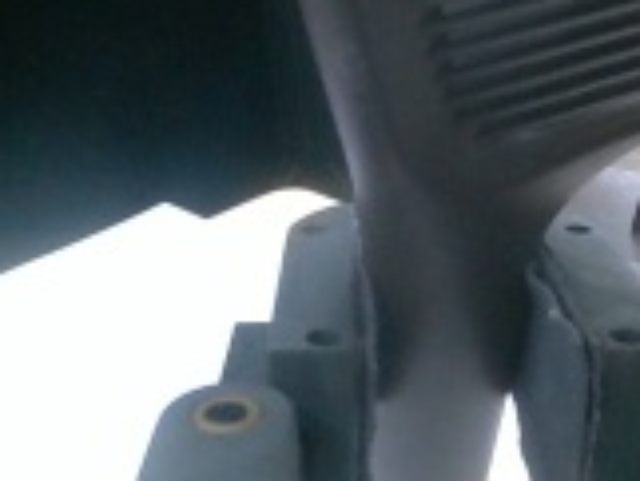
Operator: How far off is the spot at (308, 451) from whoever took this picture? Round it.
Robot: Depth: 8 cm.
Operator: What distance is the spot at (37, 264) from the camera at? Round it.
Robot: Around 54 cm.
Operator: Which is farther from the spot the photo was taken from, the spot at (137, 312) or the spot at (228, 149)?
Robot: The spot at (228, 149), by depth.
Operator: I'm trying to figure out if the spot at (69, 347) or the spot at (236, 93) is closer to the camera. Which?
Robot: It's the spot at (69, 347).
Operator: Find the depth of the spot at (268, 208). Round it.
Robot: About 61 cm from the camera.
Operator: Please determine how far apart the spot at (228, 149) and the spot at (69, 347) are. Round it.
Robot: About 115 cm, straight-line.
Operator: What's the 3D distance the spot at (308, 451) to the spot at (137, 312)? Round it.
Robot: About 40 cm.
